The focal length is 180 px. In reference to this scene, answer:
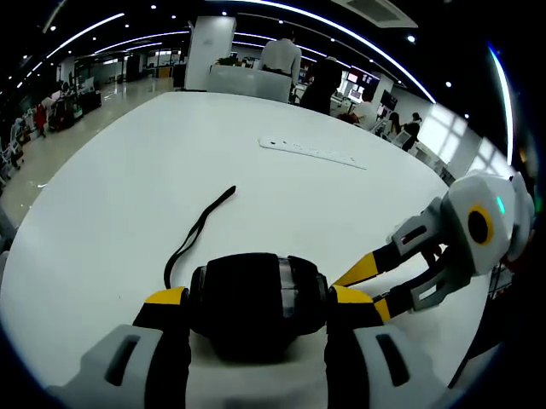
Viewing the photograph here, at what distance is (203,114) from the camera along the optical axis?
452mm

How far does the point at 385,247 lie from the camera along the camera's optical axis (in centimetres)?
12.7

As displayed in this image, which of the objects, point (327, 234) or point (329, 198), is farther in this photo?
point (329, 198)

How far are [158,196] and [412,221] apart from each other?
0.922 ft

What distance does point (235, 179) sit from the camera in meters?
0.259

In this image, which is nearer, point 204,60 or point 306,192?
point 306,192

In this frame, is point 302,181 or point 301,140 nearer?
point 302,181

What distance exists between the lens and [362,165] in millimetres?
439

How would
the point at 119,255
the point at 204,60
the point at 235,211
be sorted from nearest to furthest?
the point at 119,255
the point at 235,211
the point at 204,60

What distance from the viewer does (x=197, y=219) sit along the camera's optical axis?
0.633 ft

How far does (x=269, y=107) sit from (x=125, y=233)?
0.694 m

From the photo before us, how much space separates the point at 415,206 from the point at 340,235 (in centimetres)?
35.4

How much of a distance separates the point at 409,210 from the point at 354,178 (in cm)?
17.3

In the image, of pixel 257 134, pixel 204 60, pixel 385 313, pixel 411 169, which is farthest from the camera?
pixel 204 60

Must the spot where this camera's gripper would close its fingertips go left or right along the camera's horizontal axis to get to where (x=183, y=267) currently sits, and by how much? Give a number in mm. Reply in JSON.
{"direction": "left", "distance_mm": 80}

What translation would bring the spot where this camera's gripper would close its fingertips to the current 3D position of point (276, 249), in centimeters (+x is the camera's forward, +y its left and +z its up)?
(7.5, -0.8, 1.6)

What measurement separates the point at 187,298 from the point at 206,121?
1.443ft

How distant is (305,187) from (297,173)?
40mm

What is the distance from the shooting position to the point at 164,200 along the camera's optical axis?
7.83 inches

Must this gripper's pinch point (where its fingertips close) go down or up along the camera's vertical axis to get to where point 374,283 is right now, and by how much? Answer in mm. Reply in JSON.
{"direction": "down", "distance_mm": 34}

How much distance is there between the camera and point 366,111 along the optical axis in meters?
2.522

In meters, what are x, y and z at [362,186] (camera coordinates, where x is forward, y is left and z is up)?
(0.348, -0.208, 0.050)

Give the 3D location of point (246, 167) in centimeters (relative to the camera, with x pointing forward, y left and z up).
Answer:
(28.9, 3.0, 6.8)

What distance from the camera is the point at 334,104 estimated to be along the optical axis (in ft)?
9.708

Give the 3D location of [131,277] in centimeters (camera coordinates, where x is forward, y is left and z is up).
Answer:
(12.5, 12.4, -6.3)

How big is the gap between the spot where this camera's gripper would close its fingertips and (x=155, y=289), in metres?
0.102

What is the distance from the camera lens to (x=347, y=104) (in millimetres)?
2902
